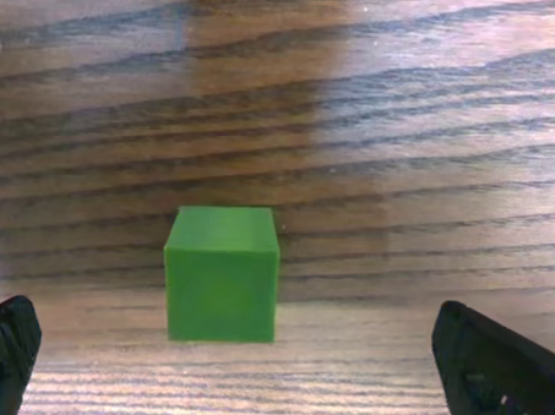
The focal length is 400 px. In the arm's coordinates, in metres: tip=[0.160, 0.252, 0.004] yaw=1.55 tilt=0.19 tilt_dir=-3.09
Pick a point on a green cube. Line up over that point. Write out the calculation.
Green cube: at (222, 274)
Spot straight below the gripper: (230, 321)
Offset right in the picture ≈ -0.001 m
Offset up in the picture ≈ 0.016 m
Picture right, in the arm's axes = (cos(yaw), sin(yaw)) = (cos(1.55), sin(1.55)) = (0.021, 1.000)
Picture up, in the arm's axes = (-sin(yaw), cos(yaw)) = (-1.000, 0.021)
Move = offset right * picture right + offset up * picture up = -0.001 * (0.021, 1.000) + 0.016 * (-1.000, 0.021) = (-0.016, -0.001) m
Target = tip + move = (0.160, 0.252) + (-0.016, -0.001) = (0.144, 0.251) m
Length of the move = sqrt((-0.016)^2 + (-0.001)^2) = 0.016 m
Lined up before the move (within 0.02 m)? 0.016 < 0.02, so yes
